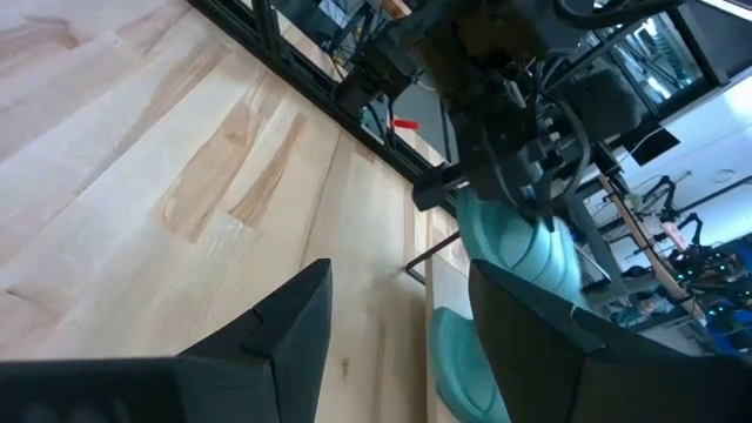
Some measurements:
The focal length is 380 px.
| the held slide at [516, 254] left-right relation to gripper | right |
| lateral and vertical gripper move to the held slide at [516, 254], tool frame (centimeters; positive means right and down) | [11, 10] |
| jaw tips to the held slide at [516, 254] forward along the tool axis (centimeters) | 20 |
